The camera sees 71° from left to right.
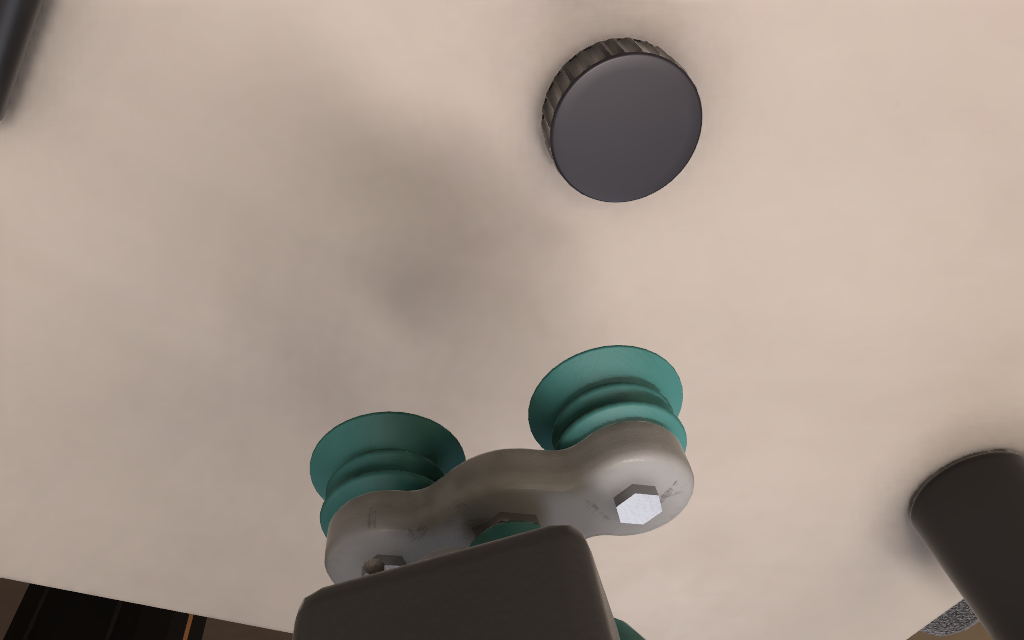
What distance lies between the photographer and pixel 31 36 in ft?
0.716

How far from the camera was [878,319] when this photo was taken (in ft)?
1.074

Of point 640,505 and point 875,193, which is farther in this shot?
point 875,193

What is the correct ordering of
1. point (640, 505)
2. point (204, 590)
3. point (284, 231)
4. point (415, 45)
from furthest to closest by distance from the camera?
1. point (204, 590)
2. point (284, 231)
3. point (415, 45)
4. point (640, 505)

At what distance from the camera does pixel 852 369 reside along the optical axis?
344 mm

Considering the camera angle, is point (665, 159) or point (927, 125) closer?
point (665, 159)

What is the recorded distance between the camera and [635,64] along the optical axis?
0.747ft

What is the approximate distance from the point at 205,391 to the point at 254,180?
0.333 ft

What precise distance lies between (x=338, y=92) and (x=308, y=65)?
0.040 ft

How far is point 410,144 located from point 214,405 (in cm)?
14.6

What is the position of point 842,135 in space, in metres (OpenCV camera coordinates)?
(0.125, -0.070, 0.271)

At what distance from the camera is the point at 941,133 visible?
27.6cm

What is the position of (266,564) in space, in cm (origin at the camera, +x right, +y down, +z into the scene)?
(-12.7, 12.6, 37.2)

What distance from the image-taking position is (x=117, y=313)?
10.89 inches

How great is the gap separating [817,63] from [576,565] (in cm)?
23.9

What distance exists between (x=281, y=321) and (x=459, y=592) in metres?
0.236

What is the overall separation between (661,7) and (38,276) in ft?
0.788

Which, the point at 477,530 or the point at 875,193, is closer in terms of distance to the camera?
the point at 477,530

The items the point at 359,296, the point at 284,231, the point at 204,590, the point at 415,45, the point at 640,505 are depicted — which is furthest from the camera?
the point at 204,590

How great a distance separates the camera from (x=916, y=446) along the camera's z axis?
15.08 inches

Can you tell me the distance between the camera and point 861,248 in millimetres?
303

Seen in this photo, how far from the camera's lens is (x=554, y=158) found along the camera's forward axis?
0.798ft

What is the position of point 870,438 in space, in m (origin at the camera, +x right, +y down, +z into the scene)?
(0.186, 0.062, 0.374)
